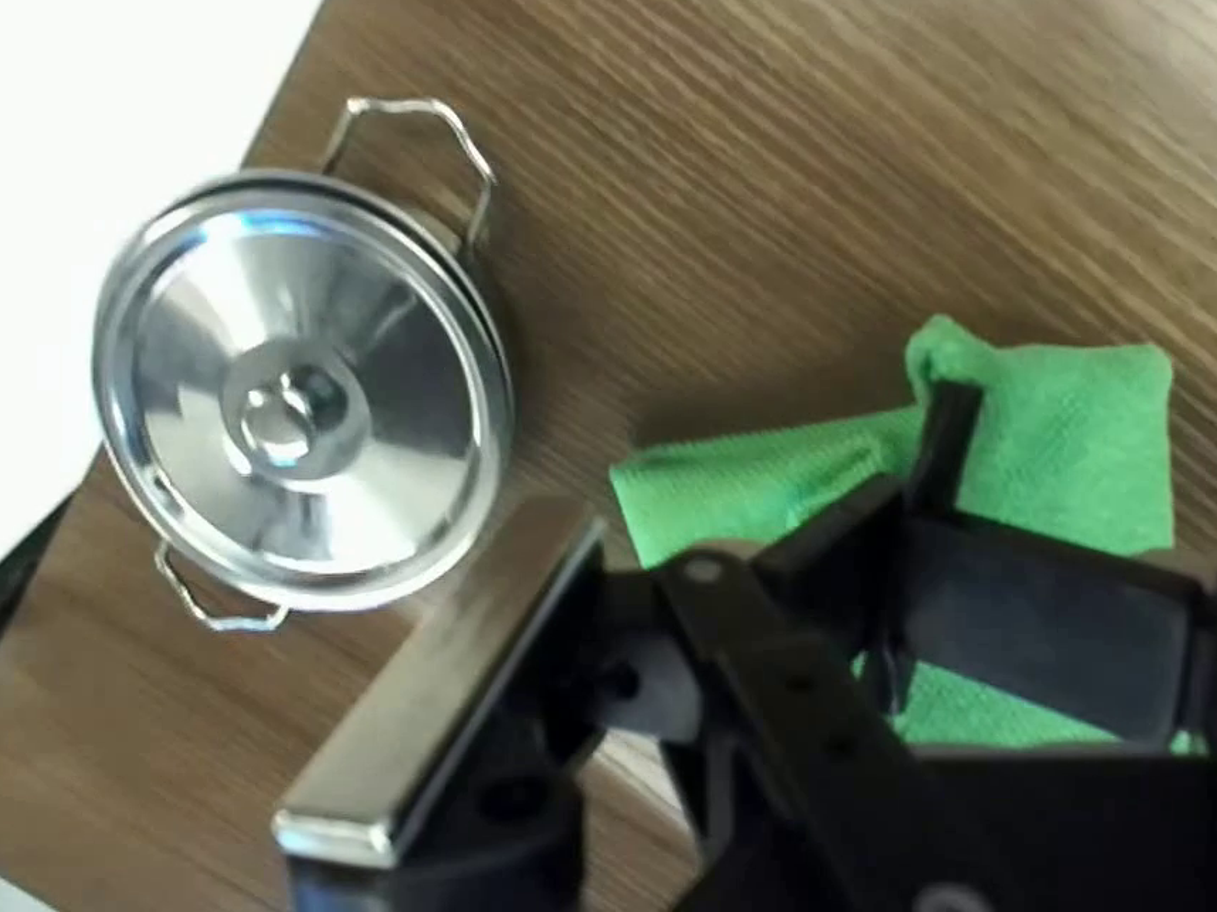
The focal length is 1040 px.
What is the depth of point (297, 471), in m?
0.237
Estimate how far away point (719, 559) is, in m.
0.124
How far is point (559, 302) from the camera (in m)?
0.255
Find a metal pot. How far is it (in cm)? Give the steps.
Position in the image: (304, 392)
Edges: (284, 171), (322, 611)
Apparent size = sqrt((322 - 284)**2 + (611 - 171)**2) = 442 px
Real size ~ 10.5 cm
Depth = focal length * real size / apparent size = 1040 * 10.5 / 442 = 24.7 cm
